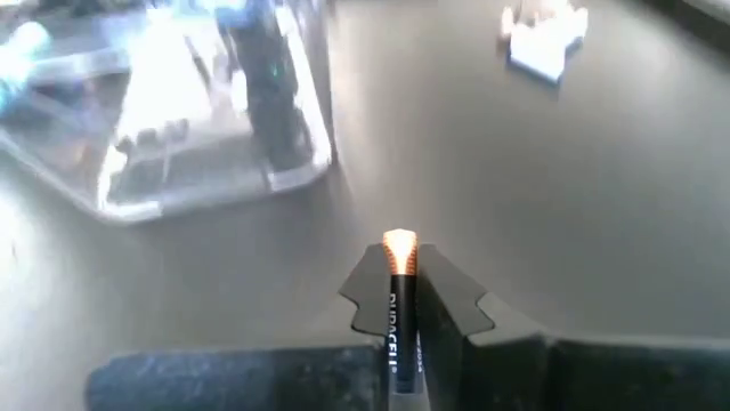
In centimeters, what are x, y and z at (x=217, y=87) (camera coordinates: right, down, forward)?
(-11.9, -9.4, 29.7)

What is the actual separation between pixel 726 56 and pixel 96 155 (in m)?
0.459

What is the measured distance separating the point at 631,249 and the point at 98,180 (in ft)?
1.031

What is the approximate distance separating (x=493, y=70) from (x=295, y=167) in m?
0.171

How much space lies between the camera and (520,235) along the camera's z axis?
189 mm

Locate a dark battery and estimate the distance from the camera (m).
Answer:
(399, 287), 0.098 m

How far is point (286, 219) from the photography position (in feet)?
0.680

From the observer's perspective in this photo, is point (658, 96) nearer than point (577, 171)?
No

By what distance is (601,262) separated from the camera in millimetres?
176

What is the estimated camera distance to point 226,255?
0.196 m

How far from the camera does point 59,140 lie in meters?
0.268

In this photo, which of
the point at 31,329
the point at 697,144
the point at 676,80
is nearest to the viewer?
the point at 31,329

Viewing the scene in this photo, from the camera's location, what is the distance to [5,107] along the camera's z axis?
281 mm

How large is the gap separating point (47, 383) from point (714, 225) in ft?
1.067

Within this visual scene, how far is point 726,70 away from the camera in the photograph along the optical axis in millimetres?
260

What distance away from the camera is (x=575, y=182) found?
0.208 m

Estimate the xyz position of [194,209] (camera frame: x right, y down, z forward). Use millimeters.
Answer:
(-100, 4, 217)

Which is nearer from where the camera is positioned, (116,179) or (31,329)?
(31,329)
